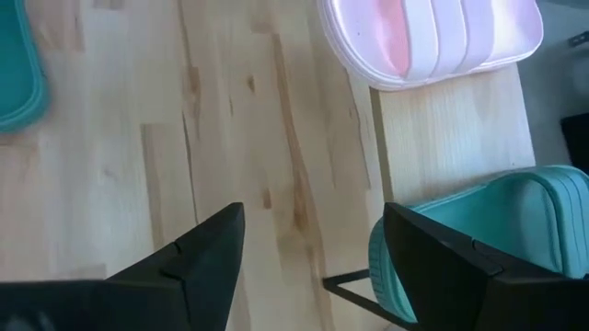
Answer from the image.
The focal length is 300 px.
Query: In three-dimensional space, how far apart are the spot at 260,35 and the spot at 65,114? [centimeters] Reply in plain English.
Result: Straight-line distance, the spot at 260,35 to the spot at 65,114: 23.7 cm.
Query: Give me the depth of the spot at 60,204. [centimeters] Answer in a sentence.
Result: The range from the camera to the spot at 60,204 is 28.3 cm.
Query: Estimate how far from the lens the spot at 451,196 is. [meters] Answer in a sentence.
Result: The spot at 451,196 sits 0.230 m from the camera.
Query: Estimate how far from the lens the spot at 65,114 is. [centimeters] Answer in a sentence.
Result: The range from the camera to the spot at 65,114 is 29.4 cm.
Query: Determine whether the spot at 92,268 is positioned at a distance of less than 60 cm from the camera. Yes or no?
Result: yes
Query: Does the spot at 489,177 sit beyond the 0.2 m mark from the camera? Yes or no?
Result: yes
